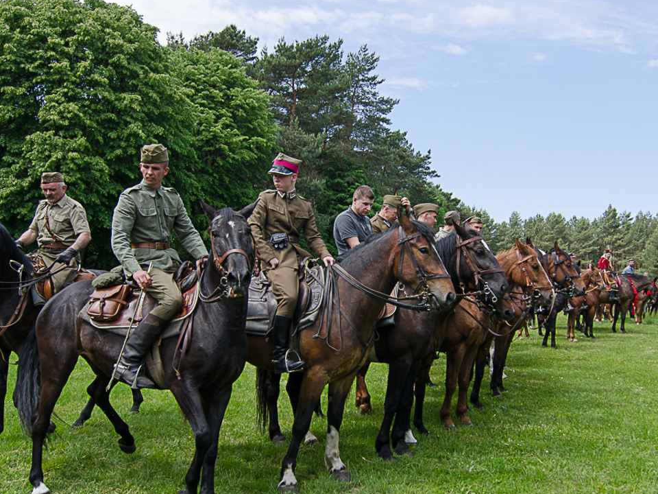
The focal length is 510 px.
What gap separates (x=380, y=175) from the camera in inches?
1660

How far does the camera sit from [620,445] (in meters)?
6.36

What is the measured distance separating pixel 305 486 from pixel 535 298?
19.3 ft

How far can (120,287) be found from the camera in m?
5.30

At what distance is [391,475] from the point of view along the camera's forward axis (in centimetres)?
551

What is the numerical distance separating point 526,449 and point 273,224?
434cm

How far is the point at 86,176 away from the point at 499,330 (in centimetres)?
1921

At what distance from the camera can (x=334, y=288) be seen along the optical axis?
18.5ft

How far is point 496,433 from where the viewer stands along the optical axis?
7.16m

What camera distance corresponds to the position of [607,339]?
1996 cm

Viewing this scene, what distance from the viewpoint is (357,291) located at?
549 centimetres

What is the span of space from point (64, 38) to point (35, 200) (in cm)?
763

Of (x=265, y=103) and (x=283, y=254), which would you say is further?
(x=265, y=103)

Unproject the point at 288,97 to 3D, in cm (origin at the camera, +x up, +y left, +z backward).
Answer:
(1188, 310, -4074)

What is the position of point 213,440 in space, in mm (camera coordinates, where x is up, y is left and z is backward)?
(-1738, 1029, -4630)

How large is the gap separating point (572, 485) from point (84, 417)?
21.0 feet

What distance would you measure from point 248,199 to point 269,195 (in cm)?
2854

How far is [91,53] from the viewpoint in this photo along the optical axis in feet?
78.0

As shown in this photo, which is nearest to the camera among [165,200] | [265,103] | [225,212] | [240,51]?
[225,212]

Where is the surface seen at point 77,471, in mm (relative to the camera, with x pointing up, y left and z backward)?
(-2415, 2697, -5669)

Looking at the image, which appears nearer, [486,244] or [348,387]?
[348,387]

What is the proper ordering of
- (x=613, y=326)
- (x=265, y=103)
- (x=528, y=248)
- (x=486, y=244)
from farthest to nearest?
(x=265, y=103) → (x=613, y=326) → (x=528, y=248) → (x=486, y=244)

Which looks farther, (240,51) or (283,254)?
(240,51)
